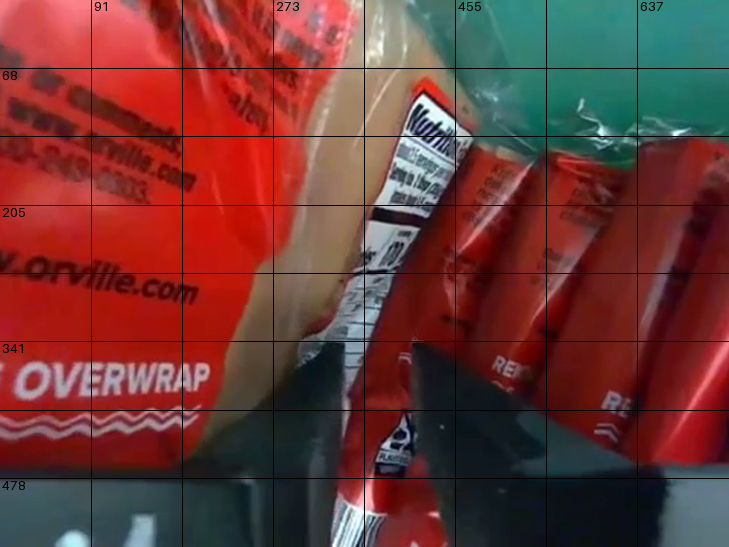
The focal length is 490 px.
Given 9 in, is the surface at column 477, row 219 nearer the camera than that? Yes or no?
yes
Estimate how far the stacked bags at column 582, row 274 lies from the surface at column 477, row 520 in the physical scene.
Looks like 2.2 in.
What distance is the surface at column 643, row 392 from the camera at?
That's 3.7 in.
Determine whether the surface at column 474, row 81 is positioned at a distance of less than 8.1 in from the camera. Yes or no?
yes
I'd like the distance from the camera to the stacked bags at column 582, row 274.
I'd estimate 4.2 in.
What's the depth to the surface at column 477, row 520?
The depth is 2.9 in.
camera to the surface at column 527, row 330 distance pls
Estimated at 4.2 in.
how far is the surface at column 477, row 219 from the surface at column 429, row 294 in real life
I get 0.8 in.
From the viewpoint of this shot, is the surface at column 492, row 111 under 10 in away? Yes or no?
yes
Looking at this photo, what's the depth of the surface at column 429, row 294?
Estimated at 4.6 in.
